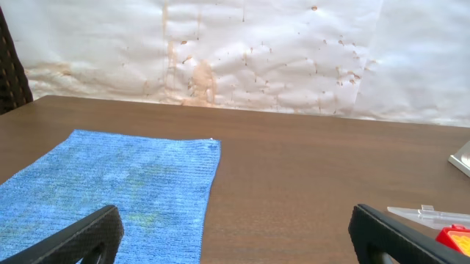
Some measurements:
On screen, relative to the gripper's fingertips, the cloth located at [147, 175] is higher.
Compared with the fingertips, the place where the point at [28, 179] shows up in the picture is higher.
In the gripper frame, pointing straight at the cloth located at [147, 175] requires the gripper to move down.
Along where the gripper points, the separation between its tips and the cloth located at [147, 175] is 22.5 cm.
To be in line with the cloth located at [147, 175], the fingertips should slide 14.5 cm to the left.
